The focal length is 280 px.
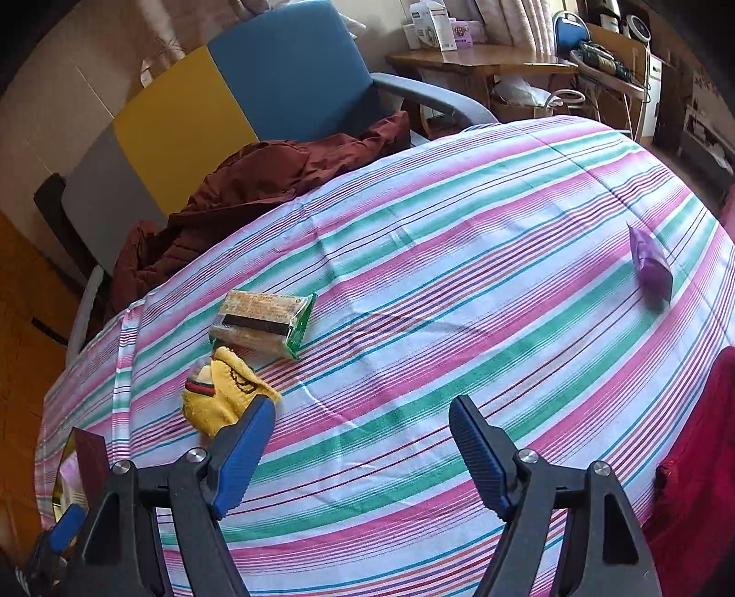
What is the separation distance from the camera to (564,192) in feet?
0.725

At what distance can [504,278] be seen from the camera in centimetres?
20.1

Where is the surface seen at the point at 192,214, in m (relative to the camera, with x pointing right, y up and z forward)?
(-0.288, 0.181, 0.394)

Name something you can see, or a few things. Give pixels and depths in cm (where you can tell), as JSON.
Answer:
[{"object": "sock", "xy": [221, 395], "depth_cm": 18.2}, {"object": "biscuit packet", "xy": [262, 324], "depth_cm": 22.5}, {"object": "small purple packet", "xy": [650, 267]}]

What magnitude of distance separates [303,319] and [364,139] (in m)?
0.383

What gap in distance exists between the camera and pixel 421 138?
70.8cm

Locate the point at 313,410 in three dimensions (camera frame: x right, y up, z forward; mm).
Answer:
(-34, -65, 196)

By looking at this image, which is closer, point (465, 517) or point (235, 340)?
point (465, 517)

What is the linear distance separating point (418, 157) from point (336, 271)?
197 mm

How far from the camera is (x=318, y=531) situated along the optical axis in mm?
150

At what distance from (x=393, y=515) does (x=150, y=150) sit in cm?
98.2

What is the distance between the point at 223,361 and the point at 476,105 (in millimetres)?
578

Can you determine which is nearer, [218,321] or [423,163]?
[218,321]

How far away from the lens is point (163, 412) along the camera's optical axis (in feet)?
0.769

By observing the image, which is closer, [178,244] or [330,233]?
[330,233]

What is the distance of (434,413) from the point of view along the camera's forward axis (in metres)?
0.171

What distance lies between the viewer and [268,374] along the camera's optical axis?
0.223m

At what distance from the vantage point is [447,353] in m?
0.188
